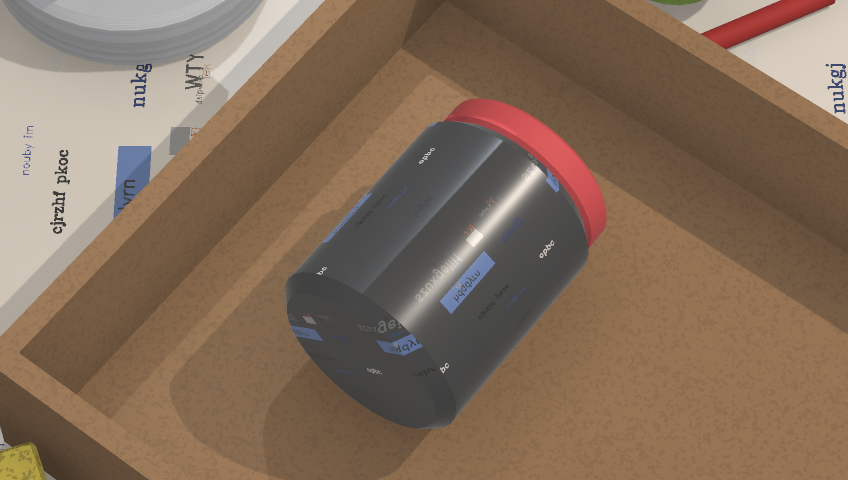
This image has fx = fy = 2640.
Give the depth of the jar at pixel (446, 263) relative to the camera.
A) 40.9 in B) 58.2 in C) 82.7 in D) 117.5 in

A) 40.9 in

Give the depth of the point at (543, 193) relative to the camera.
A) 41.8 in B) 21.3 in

A) 41.8 in

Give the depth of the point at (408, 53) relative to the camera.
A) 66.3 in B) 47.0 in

B) 47.0 in

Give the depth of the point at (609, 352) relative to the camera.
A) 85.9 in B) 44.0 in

B) 44.0 in

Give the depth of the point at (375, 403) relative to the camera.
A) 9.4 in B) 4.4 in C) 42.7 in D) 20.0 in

C) 42.7 in

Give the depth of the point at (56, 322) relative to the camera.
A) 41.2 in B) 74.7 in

A) 41.2 in

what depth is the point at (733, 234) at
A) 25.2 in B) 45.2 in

B) 45.2 in

